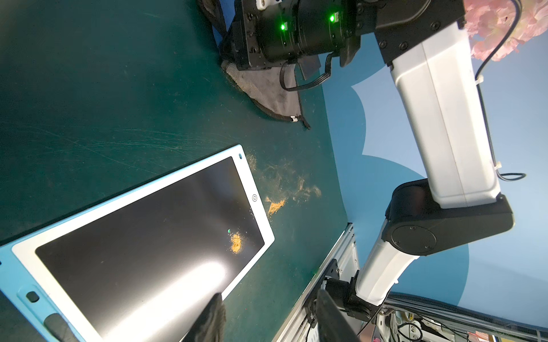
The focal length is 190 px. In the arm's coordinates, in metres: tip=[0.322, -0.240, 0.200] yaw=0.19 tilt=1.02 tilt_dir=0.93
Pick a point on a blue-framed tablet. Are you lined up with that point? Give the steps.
Blue-framed tablet: at (128, 267)
Spot straight below the gripper: (144, 248)
Gap right in the image ≈ -0.012 m
Gap up in the image ≈ -0.017 m
Image right, in the arm's axes = (cos(yaw), sin(yaw)) = (cos(0.19), sin(0.19)) = (0.982, 0.189)
Image up, in the arm's axes = (-sin(yaw), cos(yaw)) = (-0.189, 0.982)
Move = gap right × image right + gap up × image up = -0.012 × (0.982, 0.189) + (-0.017) × (-0.189, 0.982) = (-0.009, -0.019) m
Target = tip + move = (0.322, -0.240) + (-0.009, -0.019) = (0.313, -0.259) m
Length of the move = √((-0.009)² + (-0.019)²) = 0.021 m
Lined up (within 0.02 m)? 0.021 ≥ 0.02, so no
